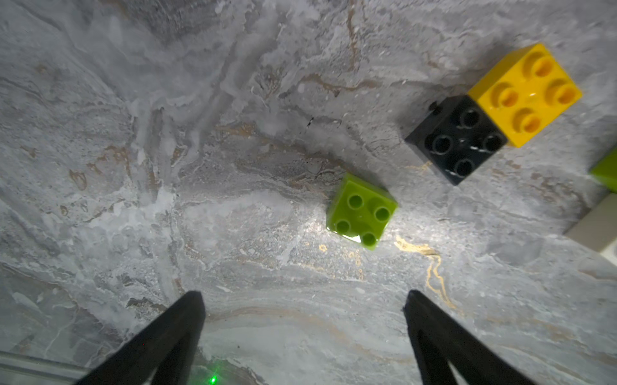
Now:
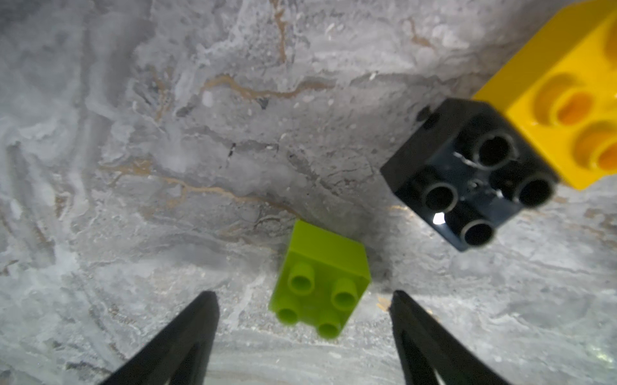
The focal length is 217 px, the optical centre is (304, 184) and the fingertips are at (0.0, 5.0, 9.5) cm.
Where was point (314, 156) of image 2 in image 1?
[363, 129]
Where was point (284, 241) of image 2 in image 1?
[334, 189]
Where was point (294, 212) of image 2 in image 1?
[345, 167]
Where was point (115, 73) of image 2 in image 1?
[245, 68]
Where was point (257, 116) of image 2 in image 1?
[331, 101]
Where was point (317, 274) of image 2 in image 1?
[366, 196]
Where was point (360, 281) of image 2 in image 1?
[391, 205]
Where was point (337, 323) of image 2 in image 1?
[375, 233]
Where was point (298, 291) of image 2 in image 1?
[353, 207]
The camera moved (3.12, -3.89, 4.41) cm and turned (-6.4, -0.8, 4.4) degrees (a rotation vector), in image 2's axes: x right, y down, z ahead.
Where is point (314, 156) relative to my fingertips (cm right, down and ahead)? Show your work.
In image 1: (363, 129)
Lens distortion: small, but non-square pixels can throw off triangulation
Depth by eye ≈ 8.3 cm
Right of the camera = (x - centre x) · depth / focal length = (314 - 304) · 8.3 / 217 = 0.4 cm
Down from the camera = (y - centre y) · depth / focal length = (156 - 184) · 8.3 / 217 = -1.1 cm
Offset = (right, down, depth) - fingertips = (0.4, -1.1, 8.3) - (0.0, 5.0, 9.5) = (0.4, -6.1, -1.2) cm
Is that point where the fingertips would close? no
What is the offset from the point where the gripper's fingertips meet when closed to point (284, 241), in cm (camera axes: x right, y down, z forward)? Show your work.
In image 1: (334, 189)
Lens distortion: small
With the camera's turn undone = (334, 189) rotated by (6.4, 0.8, -4.4) degrees = (337, 162)
Parallax in y = 162 - 241 = -79 px
Pixels from centre = 162 - 184 = -22 px
Depth = (focal length · move down - pixels from centre · move ahead) / parallax = (217 · (-3.89) - (-22) · 4.41) / (-79) = (-844.13 - (-97.02)) / (-79) = -747.11 / (-79) = 9.5 cm
Right of the camera ≈ -0.9 cm
Down from the camera ≈ 2.3 cm
Offset = (right, down, depth) - fingertips = (-0.9, 2.3, 9.5) - (0.0, 5.0, 9.5) = (-0.9, -2.7, 0.0) cm
Is that point where the fingertips would close? no
